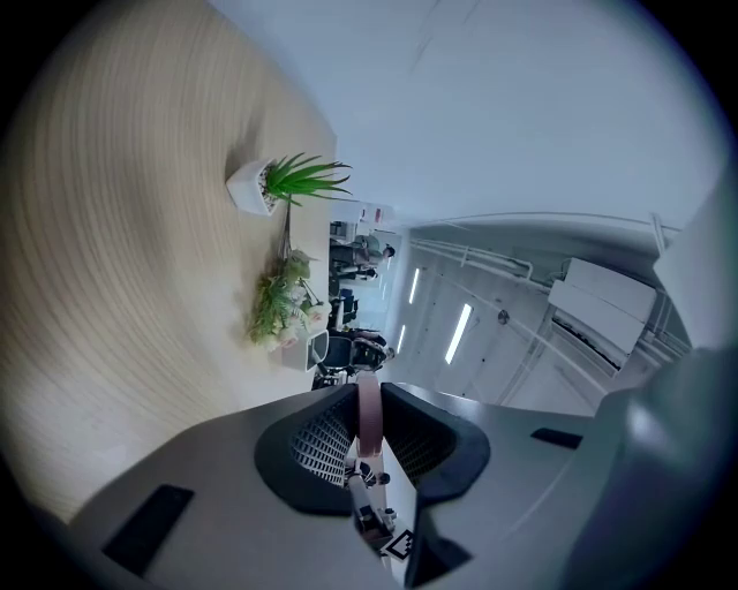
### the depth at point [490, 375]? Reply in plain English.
Relative to the camera, point [490, 375] sits at a depth of 273.9 cm.

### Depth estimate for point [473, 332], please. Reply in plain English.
The camera is separated from point [473, 332] by 342.4 cm.

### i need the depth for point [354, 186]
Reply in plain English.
In this image, the depth of point [354, 186] is roughly 145.7 cm.

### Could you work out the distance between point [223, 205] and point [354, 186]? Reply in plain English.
In the real scene, point [223, 205] and point [354, 186] are separated by 161.4 cm, point to point.

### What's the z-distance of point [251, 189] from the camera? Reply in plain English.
Along the camera's viewing axis, point [251, 189] is 14.2 cm out.

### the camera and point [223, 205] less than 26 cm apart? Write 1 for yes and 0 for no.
1

